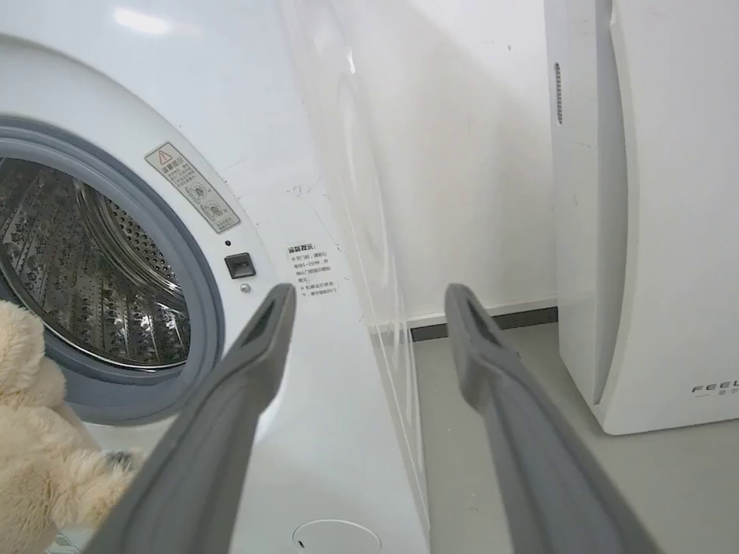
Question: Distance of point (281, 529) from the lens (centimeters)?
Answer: About 48.1 centimeters.

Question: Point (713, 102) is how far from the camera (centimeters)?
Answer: It's about 37.4 centimeters away.

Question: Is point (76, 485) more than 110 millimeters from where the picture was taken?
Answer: yes

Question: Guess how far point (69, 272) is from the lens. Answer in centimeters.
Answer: Looks like 58.3 centimeters.

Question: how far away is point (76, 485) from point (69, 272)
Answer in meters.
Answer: Around 0.441 meters.

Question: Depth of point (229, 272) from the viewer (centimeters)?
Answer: Its depth is about 33.3 centimeters.

